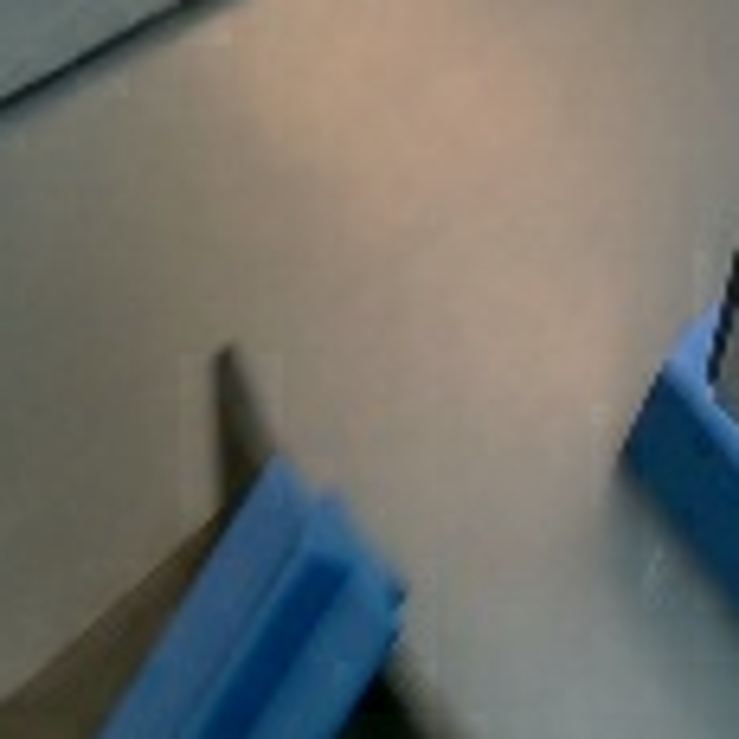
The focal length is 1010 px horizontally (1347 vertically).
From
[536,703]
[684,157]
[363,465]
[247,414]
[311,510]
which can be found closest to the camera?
[311,510]

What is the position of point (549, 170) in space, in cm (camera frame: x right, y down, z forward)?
(7.4, -6.1, 40.1)

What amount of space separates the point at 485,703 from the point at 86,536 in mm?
129

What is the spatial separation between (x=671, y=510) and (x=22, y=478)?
0.21 meters

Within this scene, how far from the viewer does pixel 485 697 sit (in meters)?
0.31

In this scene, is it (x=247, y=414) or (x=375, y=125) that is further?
(x=375, y=125)

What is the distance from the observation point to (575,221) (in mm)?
392

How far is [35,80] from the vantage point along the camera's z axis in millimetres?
384

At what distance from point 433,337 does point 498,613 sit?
0.265 feet

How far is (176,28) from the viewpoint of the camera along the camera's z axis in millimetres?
410

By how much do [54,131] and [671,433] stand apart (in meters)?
0.24

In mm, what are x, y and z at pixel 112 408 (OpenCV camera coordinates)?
(-83, 9, 339)

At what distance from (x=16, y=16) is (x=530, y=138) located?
200 mm

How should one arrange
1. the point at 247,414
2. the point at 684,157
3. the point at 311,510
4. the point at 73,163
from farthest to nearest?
the point at 684,157
the point at 73,163
the point at 247,414
the point at 311,510

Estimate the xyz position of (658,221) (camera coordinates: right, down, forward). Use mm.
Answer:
(118, -45, 396)

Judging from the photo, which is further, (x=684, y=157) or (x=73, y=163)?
(x=684, y=157)

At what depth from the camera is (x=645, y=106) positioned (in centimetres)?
42.2

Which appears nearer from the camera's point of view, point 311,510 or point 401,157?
point 311,510

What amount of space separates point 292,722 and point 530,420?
150 millimetres

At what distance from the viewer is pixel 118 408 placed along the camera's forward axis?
0.34 meters

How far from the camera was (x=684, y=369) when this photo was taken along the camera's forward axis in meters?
0.31

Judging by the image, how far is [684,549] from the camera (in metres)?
0.34

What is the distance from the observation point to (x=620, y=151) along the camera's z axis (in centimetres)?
41.0
